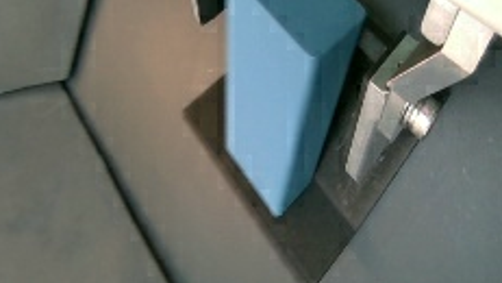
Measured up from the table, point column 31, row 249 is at seven centimetres.
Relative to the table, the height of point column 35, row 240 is six centimetres.
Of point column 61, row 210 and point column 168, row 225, point column 61, row 210 is higher.
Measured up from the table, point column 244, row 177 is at three centimetres.
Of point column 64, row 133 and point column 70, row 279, point column 70, row 279 is higher.
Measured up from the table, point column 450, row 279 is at zero centimetres.
